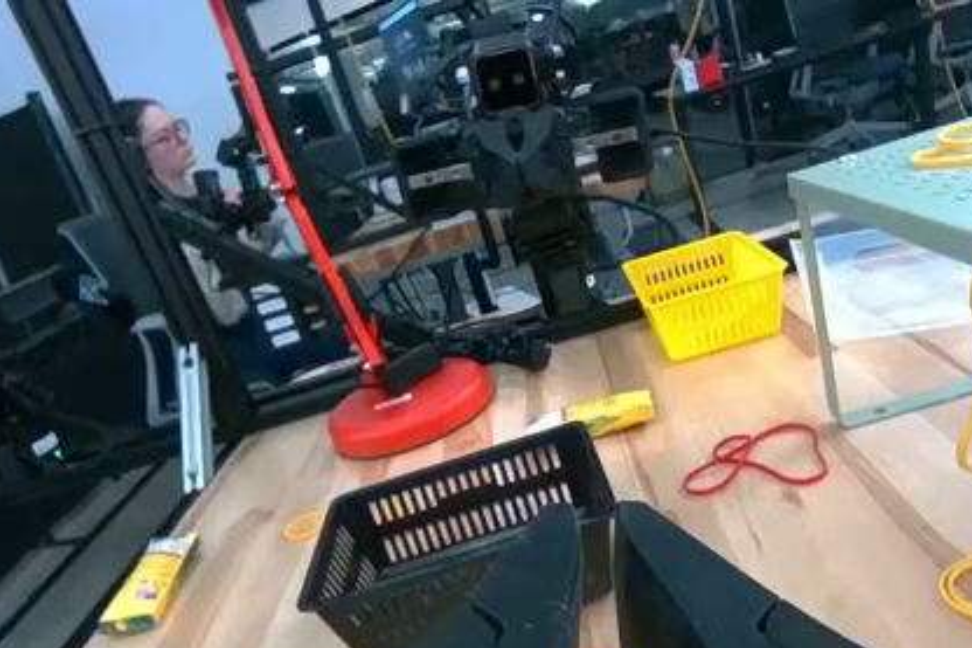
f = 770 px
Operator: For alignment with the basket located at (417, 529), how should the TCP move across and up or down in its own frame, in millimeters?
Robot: left 81 and down 164
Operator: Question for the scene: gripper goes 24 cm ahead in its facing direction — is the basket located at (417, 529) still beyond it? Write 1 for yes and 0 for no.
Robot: 1
